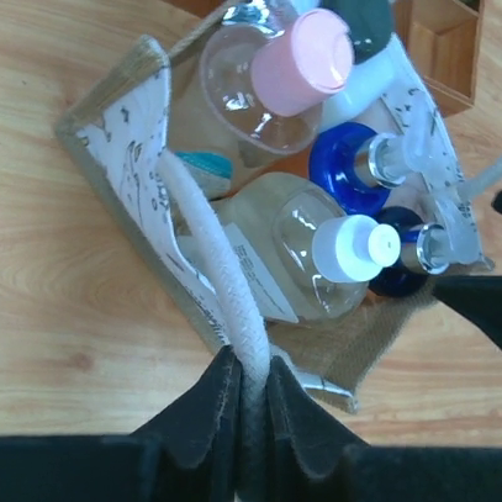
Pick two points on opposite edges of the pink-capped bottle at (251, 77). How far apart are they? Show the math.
Real span ≈ 6.1 cm
Edges: (217, 32), (304, 147)
Span in the image = √((304 − 217)² + (147 − 32)²) = 144 px
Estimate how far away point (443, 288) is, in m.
0.233
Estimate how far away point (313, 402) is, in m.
0.101
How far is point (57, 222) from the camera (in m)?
0.320
